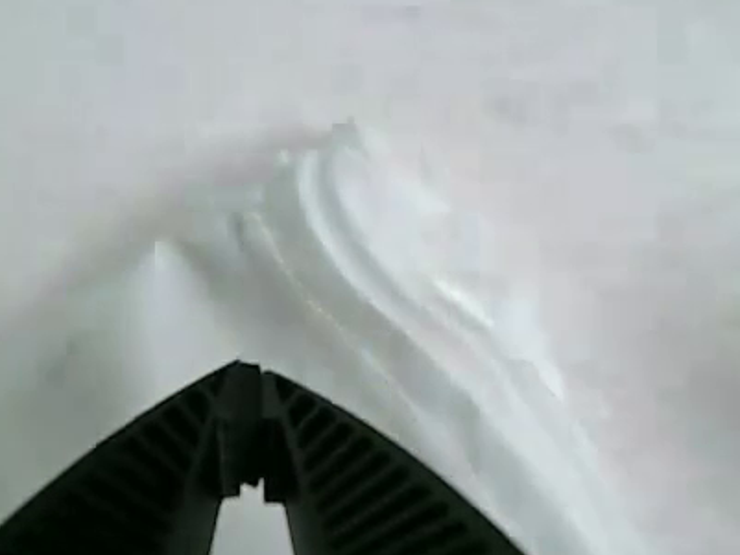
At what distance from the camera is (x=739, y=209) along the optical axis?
199 mm

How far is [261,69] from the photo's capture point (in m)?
0.193

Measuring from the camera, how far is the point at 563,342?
19.9 centimetres

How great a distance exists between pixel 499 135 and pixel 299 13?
0.178 ft

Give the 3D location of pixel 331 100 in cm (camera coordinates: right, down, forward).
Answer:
(-0.9, -4.1, 19.4)

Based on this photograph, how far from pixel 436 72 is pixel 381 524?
12.4cm

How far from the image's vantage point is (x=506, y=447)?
7.74 inches

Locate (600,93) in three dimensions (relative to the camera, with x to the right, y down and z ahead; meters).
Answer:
(0.053, -0.042, 0.196)

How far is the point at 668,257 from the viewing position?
199 millimetres

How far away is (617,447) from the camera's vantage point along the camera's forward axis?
0.201 m

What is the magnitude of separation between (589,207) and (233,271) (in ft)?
0.276

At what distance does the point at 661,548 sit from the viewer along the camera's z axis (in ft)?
0.667

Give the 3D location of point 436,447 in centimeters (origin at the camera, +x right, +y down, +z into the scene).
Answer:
(1.5, 3.9, 19.4)

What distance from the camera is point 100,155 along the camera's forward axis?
193 mm

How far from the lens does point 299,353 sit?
0.646ft

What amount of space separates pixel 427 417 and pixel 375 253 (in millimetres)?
40

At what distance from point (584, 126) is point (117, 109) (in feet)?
0.357
